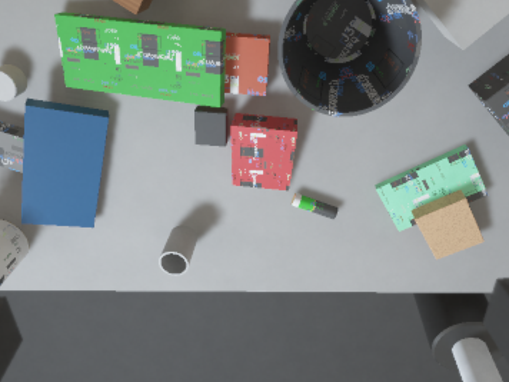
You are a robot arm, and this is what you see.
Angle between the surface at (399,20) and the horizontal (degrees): 81
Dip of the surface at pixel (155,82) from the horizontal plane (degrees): 8
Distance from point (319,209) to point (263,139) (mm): 107
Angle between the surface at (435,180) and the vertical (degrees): 90
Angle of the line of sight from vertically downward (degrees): 30
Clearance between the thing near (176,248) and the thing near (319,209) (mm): 122
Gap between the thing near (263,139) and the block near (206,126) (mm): 6
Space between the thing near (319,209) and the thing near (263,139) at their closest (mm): 7
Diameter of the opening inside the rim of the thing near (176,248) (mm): 29
